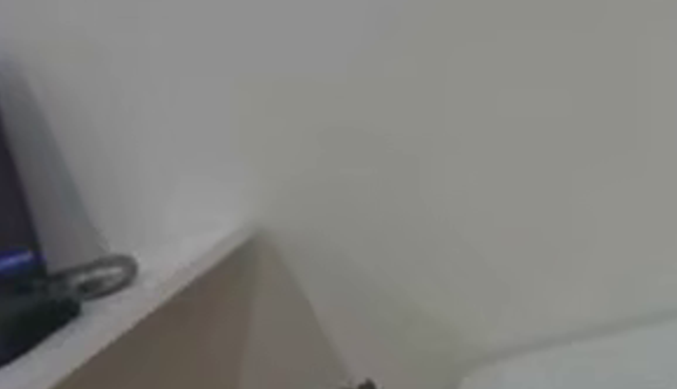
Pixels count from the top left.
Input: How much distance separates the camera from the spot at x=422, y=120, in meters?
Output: 0.709
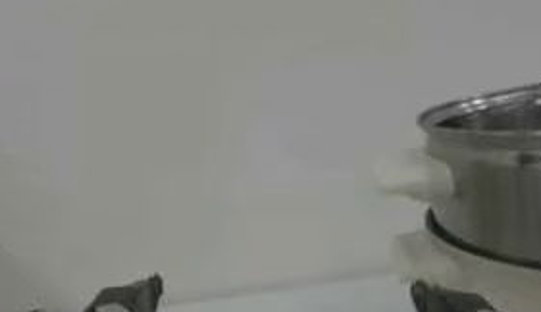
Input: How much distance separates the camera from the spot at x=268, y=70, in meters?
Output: 0.738
